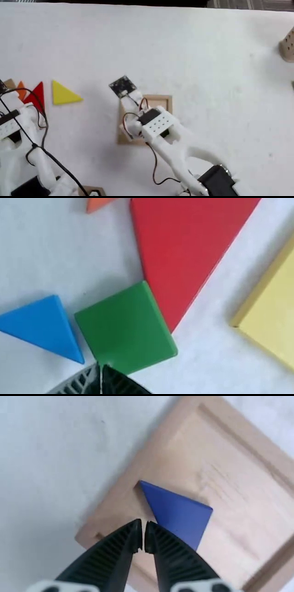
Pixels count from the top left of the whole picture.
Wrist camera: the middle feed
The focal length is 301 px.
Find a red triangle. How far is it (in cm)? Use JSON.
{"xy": [190, 234], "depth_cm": 12.8}
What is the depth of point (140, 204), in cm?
12.6
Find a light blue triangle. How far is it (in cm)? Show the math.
Pixel: (38, 327)
Opposite edges: (33, 344), (53, 295)
Apparent span = sqrt((53 - 33)**2 + (344 - 295)**2) = 53 px
Physical span ~ 2.3 cm
Depth = focal length * physical span / apparent span = 301 * 2.3 / 53 = 13.1 cm
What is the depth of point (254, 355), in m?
0.143
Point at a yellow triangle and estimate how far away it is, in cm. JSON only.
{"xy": [293, 317], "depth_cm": 13.3}
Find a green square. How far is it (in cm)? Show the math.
Pixel: (127, 327)
Opposite edges: (90, 351), (162, 317)
Apparent span = sqrt((162 - 90)**2 + (351 - 317)**2) = 80 px
Physical span ~ 3.3 cm
Depth = focal length * physical span / apparent span = 301 * 3.3 / 80 = 12.4 cm
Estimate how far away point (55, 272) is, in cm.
13.2
